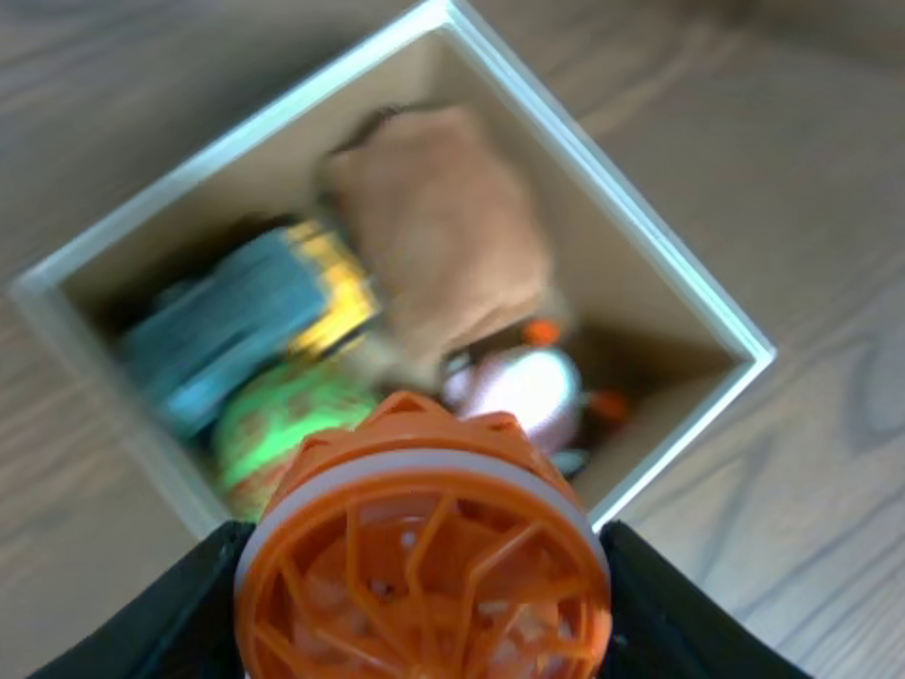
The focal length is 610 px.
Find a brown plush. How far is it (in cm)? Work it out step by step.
Pixel: (428, 189)
Edges: (395, 115), (491, 333)
Size in the image = √((491 - 395)² + (333 - 115)²) = 238 px
Actual size ≈ 9.7 cm
Distance from the camera = focal length × actual size / size in the image = 610 × 9.7 / 238 = 24.9 cm
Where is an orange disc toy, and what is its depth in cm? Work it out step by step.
Pixel: (423, 572)
Edges: (251, 535), (594, 535)
Size in the image = 594 - 251 = 343 px
Actual size ≈ 4.3 cm
Distance from the camera = focal length × actual size / size in the image = 610 × 4.3 / 343 = 7.6 cm
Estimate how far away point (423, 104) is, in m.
0.274
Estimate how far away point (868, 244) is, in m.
0.350
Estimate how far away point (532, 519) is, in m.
0.074
